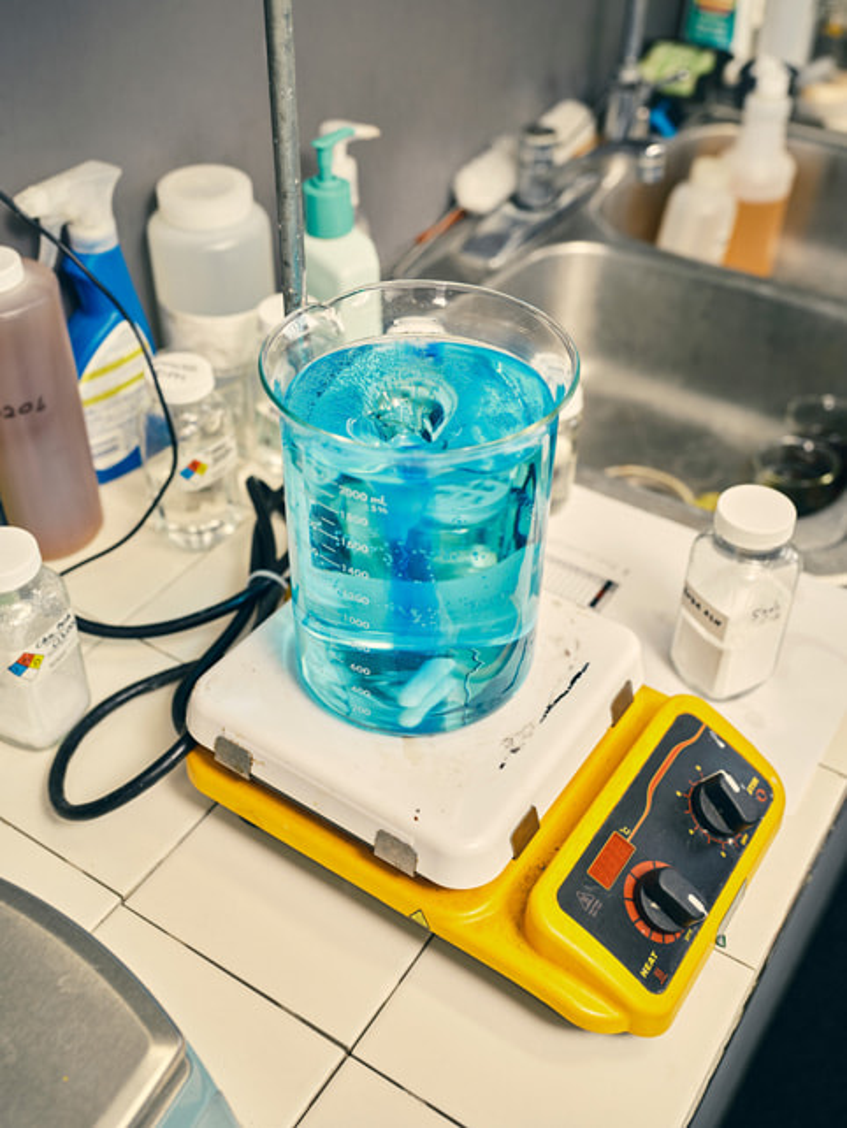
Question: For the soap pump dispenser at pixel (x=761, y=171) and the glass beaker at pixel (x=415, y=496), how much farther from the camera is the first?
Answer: 26.1 inches.

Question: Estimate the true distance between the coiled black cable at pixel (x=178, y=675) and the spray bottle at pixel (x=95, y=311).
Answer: 9.4 inches.

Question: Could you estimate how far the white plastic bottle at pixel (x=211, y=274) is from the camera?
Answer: 44.3 inches.

